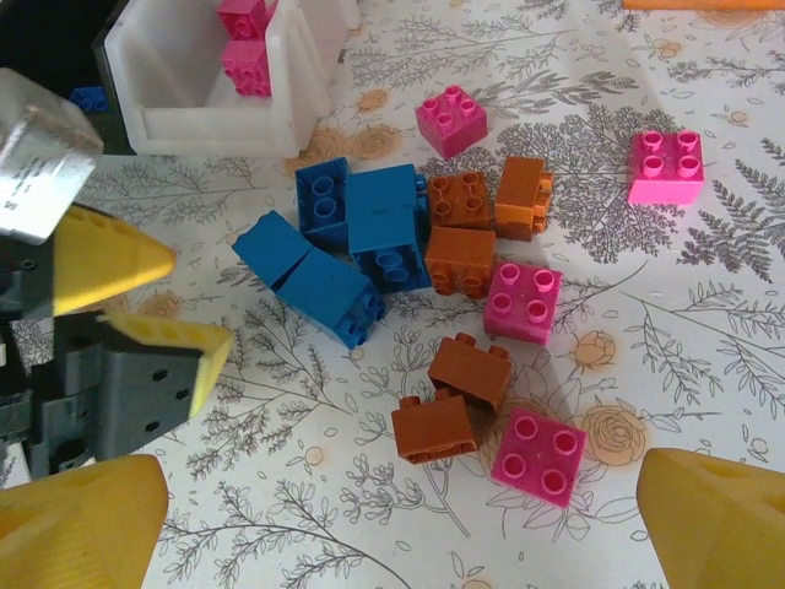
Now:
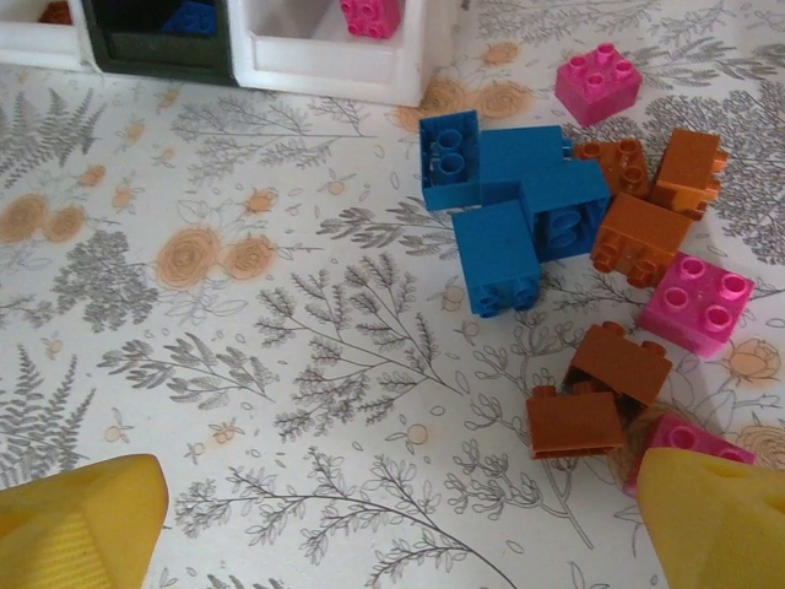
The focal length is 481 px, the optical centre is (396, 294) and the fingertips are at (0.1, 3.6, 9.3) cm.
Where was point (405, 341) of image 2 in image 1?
[299, 372]
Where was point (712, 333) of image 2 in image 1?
[536, 325]
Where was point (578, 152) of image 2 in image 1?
[430, 186]
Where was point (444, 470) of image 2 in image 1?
[339, 485]
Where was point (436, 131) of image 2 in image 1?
[311, 180]
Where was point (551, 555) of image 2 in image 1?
[434, 548]
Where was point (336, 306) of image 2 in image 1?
[237, 348]
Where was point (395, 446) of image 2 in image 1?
[295, 469]
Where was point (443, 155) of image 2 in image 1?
[318, 200]
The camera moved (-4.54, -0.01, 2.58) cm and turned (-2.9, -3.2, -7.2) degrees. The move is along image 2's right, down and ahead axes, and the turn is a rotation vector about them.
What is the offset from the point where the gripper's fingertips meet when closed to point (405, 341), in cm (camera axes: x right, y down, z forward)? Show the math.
Same point in image 1: (299, 372)
Lens distortion: small
Corrected for the turn = (299, 372) rotated by (2.9, 3.2, 7.2) degrees = (320, 336)
Parallax in x = 320 - 405 = -85 px
Pixels from centre = 320 - 396 = -76 px
Depth = (focal length · move right - pixels from centre · move ahead) / parallax = (481 · (-4.54) - (-76) · 2.58) / (-85) = (-2183.74 - (-196.08)) / (-85) = -1987.66 / (-85) = 23.4 cm
Right of the camera = (x - centre x) · depth / focal length = (405 - 396) · 23.4 / 481 = 0.4 cm
Down from the camera = (y - centre y) · depth / focal length = (341 - 294) · 23.4 / 481 = 2.3 cm
From the fingertips = (right, down, depth) - fingertips = (0.4, 2.3, 23.4) - (0.1, 3.6, 9.3) = (0.3, -1.3, 14.1) cm
Between the fingers? no
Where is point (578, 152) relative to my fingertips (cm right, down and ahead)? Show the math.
Same point in image 1: (430, 186)
Lens distortion: small
Corrected for the turn = (430, 186) rotated by (2.9, 3.2, 7.2) degrees = (473, 166)
Parallax in x = 473 - 578 = -105 px
Pixels from centre = 473 - 396 = 77 px
Depth = (focal length · move right - pixels from centre · move ahead) / parallax = (481 · (-4.54) - 77 · 2.58) / (-105) = (-2183.74 - 198.66) / (-105) = -2382.4 / (-105) = 22.7 cm
Right of the camera = (x - centre x) · depth / focal length = (578 - 396) · 22.7 / 481 = 8.6 cm
Down from the camera = (y - centre y) · depth / focal length = (152 - 294) · 22.7 / 481 = -6.7 cm
From the fingertips = (right, down, depth) - fingertips = (8.6, -6.7, 22.7) - (0.1, 3.6, 9.3) = (8.5, -10.3, 13.4) cm
Between the fingers? no
